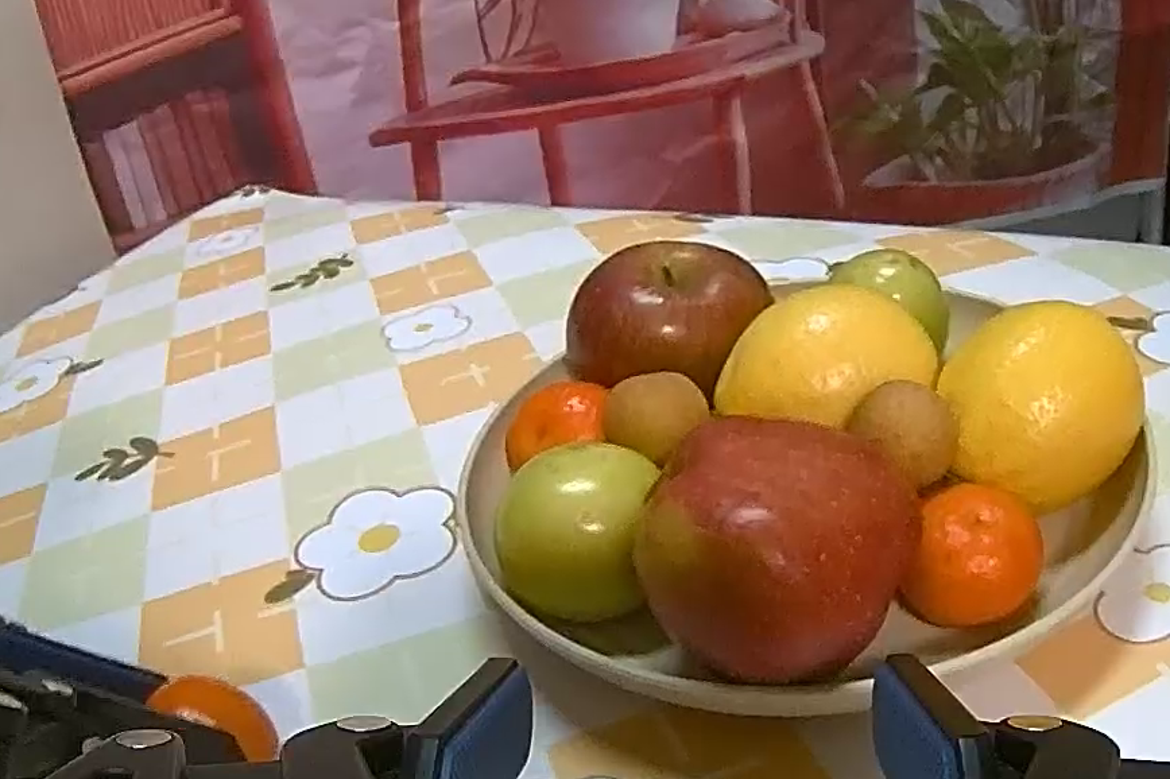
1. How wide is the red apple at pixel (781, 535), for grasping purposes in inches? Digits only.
2.1
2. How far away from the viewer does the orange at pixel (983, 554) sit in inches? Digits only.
9.1
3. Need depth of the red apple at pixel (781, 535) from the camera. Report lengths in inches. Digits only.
7.8
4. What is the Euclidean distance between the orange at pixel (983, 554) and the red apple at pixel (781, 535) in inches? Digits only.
2.4
